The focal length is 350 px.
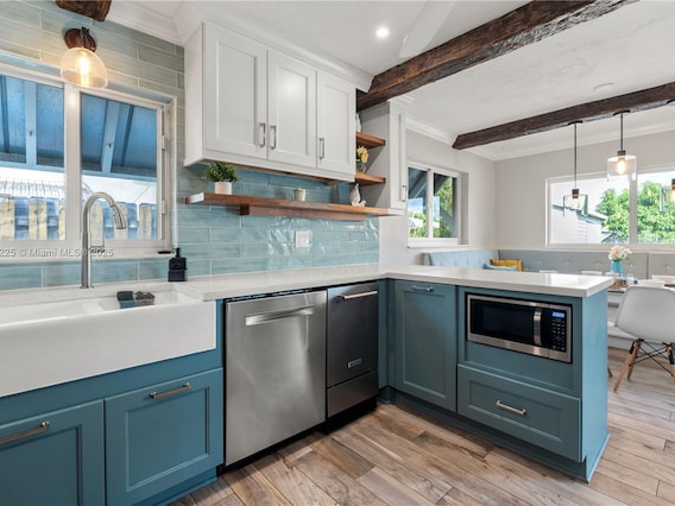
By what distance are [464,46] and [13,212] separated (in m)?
2.72

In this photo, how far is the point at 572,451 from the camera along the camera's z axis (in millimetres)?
1651

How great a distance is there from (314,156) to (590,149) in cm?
405

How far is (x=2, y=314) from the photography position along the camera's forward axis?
59.8 inches

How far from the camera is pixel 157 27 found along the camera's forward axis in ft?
6.61

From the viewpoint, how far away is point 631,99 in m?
3.22

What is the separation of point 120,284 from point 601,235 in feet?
17.4

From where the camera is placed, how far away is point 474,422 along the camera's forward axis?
2.10m

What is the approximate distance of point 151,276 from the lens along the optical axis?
2.04 metres

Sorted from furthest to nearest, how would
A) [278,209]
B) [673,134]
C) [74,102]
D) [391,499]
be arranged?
[673,134] > [278,209] > [74,102] > [391,499]

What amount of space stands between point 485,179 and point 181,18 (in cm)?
450

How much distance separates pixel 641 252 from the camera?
13.2 ft

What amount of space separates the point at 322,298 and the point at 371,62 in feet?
5.97

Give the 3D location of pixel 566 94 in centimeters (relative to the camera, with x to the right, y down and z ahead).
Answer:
(216, -150, 331)

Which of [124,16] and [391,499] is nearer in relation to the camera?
[391,499]

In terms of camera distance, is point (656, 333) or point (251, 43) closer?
point (251, 43)

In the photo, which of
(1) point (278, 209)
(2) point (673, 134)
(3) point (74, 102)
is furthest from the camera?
(2) point (673, 134)

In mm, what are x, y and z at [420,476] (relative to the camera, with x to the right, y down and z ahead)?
(403, 1094, 1725)

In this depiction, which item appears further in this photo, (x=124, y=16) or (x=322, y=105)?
(x=322, y=105)

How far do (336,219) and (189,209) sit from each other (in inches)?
46.7

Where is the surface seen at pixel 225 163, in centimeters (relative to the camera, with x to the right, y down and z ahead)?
(-68, -54, 215)

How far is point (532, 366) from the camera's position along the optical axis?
5.88 ft

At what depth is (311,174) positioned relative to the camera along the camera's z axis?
2488 mm
